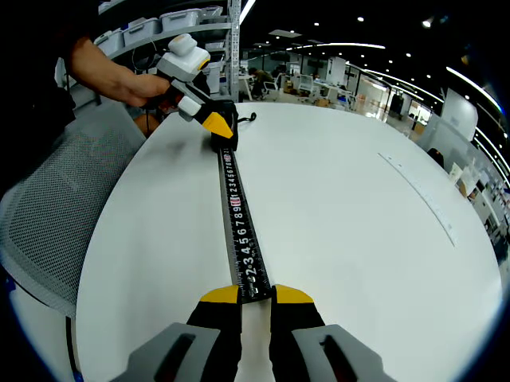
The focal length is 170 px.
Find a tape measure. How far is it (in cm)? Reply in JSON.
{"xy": [249, 272], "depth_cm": 11.7}
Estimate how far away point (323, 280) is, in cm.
13.0
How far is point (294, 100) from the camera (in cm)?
345.3
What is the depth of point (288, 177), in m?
0.229
